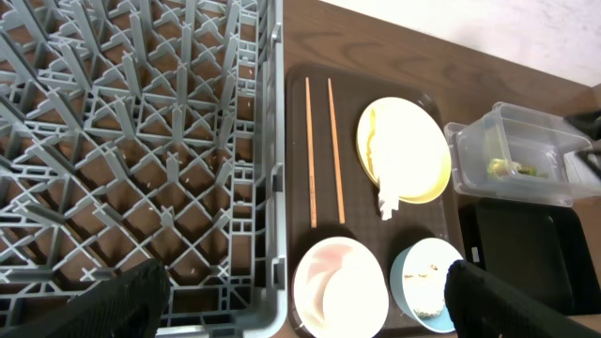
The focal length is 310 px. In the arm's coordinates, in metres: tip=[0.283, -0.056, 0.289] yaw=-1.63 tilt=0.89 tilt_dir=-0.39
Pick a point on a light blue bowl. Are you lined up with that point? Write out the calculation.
Light blue bowl: at (433, 250)
Where the gripper would land, going straight down: (207, 282)
Gap right in the image ≈ 0.318 m
Gap up in the image ≈ 0.047 m
Image right, in the arm's axes = (cos(yaw), sin(yaw)) = (cos(-1.63), sin(-1.63)) = (-0.059, -0.998)
Image up, in the arm's axes = (-sin(yaw), cos(yaw)) = (0.998, -0.059)
Move = gap right × image right + gap up × image up = 0.318 × (-0.059, -0.998) + 0.047 × (0.998, -0.059) = (0.028, -0.320) m
Target = tip + move = (0.283, -0.056) + (0.028, -0.320) = (0.311, -0.376) m
Length of the move = √(0.028² + (-0.320)²) = 0.321 m
Lined up (within 0.02 m)? 0.321 ≥ 0.02, so no
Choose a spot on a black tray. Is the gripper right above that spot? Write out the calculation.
Black tray: at (418, 222)
Where the gripper would land, going straight down: (207, 282)
Gap right in the image ≈ 0.315 m
Gap up in the image ≈ 0.093 m
Image right, in the arm's axes = (cos(yaw), sin(yaw)) = (cos(-1.63), sin(-1.63)) = (-0.059, -0.998)
Image up, in the arm's axes = (-sin(yaw), cos(yaw)) = (0.998, -0.059)
Move = gap right × image right + gap up × image up = 0.315 × (-0.059, -0.998) + 0.093 × (0.998, -0.059) = (0.074, -0.320) m
Target = tip + move = (0.283, -0.056) + (0.074, -0.320) = (0.357, -0.376) m
Length of the move = √(0.074² + (-0.320)²) = 0.328 m
Lined up (within 0.02 m)? 0.328 ≥ 0.02, so no
